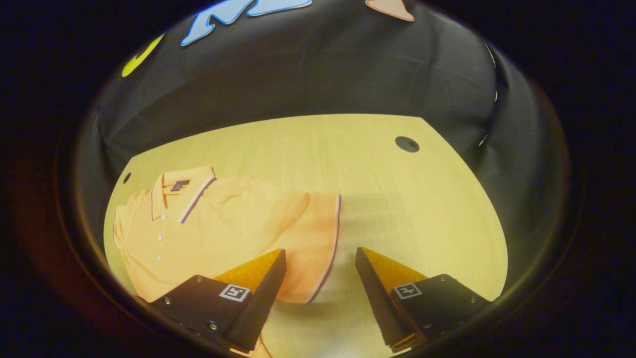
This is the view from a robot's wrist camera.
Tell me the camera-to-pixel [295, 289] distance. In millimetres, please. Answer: 127 millimeters
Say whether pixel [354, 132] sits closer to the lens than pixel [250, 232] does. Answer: No
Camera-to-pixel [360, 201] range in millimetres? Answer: 203 millimeters
